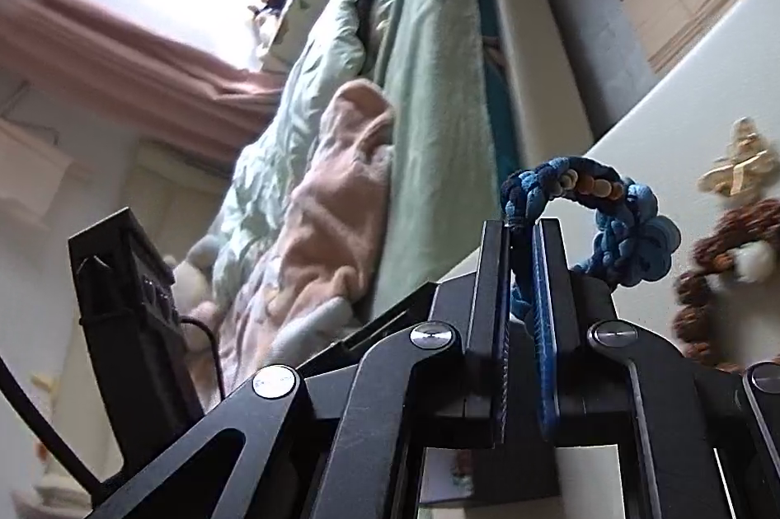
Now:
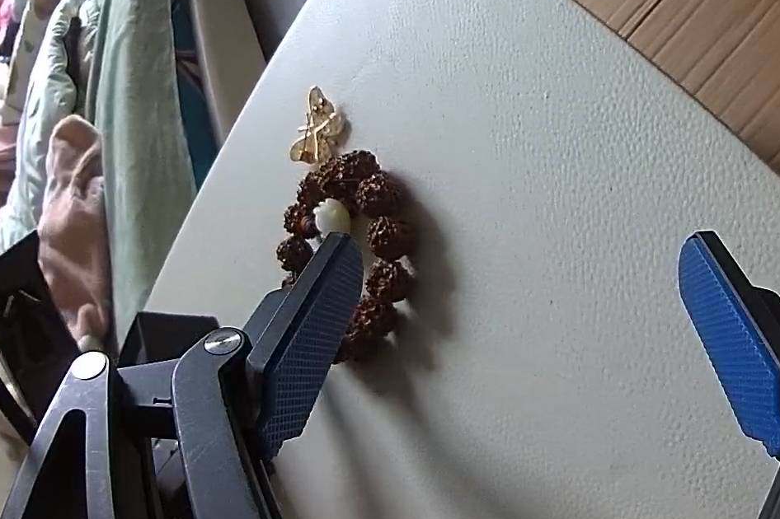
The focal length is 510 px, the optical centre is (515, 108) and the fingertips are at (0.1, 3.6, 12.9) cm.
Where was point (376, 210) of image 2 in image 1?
out of view
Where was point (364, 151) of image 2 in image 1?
out of view
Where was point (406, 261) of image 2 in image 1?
out of view
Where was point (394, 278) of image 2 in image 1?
out of view
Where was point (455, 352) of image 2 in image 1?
out of view
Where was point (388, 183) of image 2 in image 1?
out of view
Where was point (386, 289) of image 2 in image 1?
out of view
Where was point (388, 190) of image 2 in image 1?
out of view
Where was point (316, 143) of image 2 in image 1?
[739, 178]
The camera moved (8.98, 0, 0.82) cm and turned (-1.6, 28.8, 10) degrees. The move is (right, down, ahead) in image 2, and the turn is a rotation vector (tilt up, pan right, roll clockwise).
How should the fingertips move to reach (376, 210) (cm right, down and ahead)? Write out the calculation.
Match in image 1: out of view, so can't triangulate
Depth by eye ≈ 19.6 cm
Right of the camera ≈ -5.6 cm
Down from the camera ≈ 4.1 cm
Offset = (right, down, depth) − fingertips = (-5.6, 4.1, 19.6) − (0.1, 3.6, 12.9) = (-5.7, 0.5, 6.7) cm
Between the fingers? no
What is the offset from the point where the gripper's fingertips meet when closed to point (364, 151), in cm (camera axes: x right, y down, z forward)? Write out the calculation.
Match in image 1: out of view, so can't triangulate
Depth by eye ≈ 21.0 cm
Right of the camera ≈ -6.4 cm
Down from the camera ≈ 1.9 cm
Offset = (right, down, depth) − fingertips = (-6.4, 1.9, 21.0) − (0.1, 3.6, 12.9) = (-6.5, -1.7, 8.1) cm
Between the fingers? no
